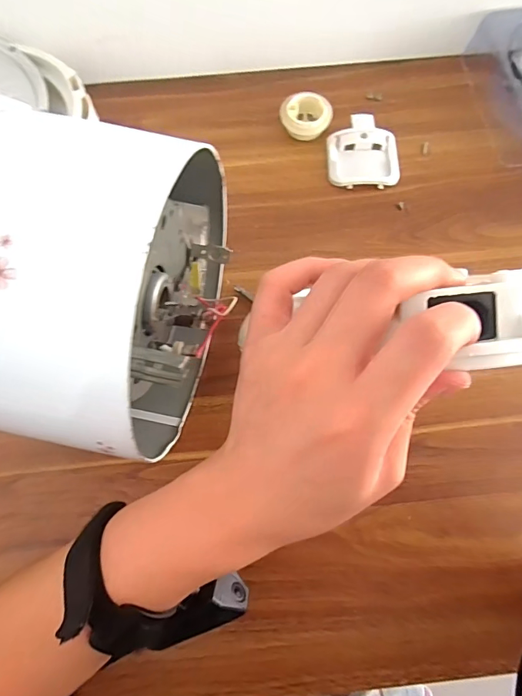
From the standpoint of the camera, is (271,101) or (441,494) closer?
(441,494)

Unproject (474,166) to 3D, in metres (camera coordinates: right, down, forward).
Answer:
(0.226, -0.192, 0.460)

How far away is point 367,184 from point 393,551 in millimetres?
348

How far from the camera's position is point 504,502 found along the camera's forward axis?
354mm

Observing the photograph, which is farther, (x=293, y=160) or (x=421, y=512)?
(x=293, y=160)

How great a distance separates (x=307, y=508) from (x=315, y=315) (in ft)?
0.273

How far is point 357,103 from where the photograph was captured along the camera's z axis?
0.491 meters

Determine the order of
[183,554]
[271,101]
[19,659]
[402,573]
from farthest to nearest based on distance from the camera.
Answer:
1. [271,101]
2. [402,573]
3. [19,659]
4. [183,554]

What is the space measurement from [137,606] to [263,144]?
1.454 ft

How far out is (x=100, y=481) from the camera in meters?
0.358

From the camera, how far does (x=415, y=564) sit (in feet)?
1.104

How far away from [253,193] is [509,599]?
42.0cm

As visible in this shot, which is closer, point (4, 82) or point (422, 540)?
point (422, 540)

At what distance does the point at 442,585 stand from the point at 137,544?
242 millimetres

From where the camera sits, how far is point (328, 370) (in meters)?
0.169

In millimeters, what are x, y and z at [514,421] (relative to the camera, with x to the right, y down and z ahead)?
(217, 63, 372)

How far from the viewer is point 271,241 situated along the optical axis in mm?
427

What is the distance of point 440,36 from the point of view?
509 mm

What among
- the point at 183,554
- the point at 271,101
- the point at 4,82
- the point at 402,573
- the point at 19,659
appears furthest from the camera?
the point at 271,101

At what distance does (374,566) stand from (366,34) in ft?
1.890

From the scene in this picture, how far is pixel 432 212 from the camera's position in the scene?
44.4 cm

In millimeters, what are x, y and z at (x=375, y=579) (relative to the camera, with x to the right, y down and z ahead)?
(87, 177, 333)

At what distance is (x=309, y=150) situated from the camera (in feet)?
1.561
